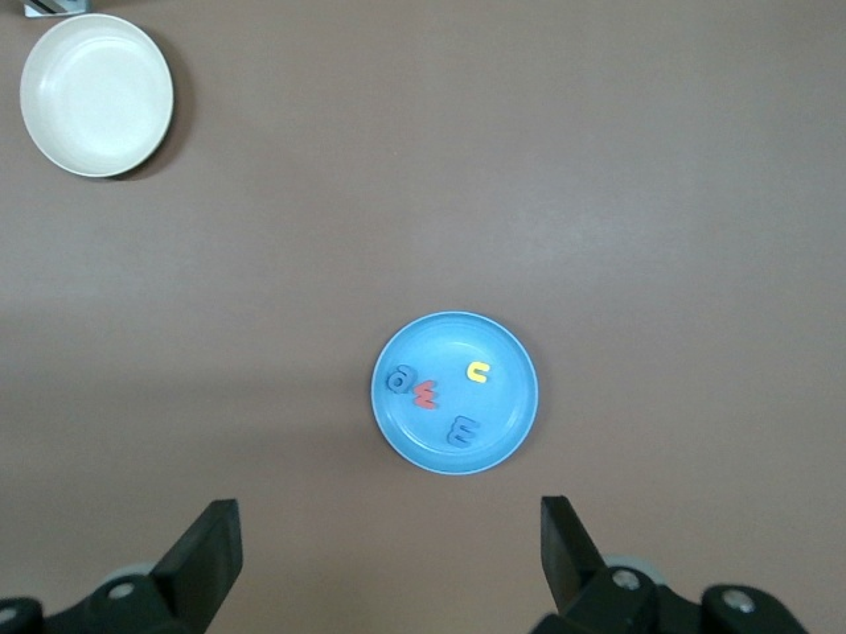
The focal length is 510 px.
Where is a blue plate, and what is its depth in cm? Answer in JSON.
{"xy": [454, 390], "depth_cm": 62.7}
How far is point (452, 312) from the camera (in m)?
0.61
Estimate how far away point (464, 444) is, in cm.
62.8
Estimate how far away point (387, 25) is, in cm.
61.5
